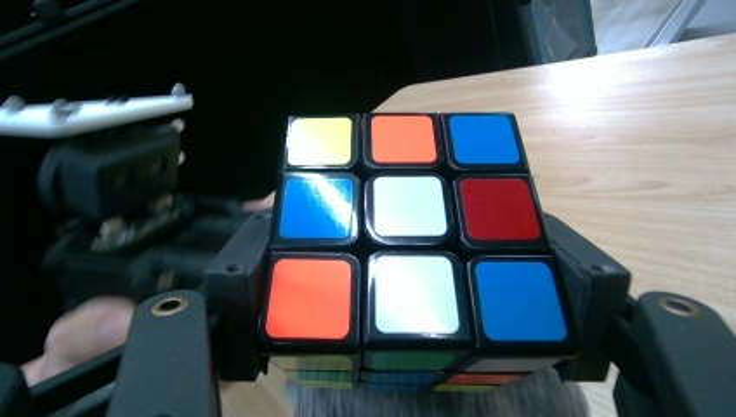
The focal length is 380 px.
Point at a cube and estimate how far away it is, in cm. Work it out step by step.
Pixel: (408, 216)
Edge pixels: (269, 252), (552, 252)
Apparent size = 552 − 269 = 283 px
Actual size ≈ 5.9 cm
Depth = focal length × actual size / apparent size = 380 × 5.9 / 283 = 7.9 cm
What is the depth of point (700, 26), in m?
1.391
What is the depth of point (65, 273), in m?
0.154
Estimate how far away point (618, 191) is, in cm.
27.4
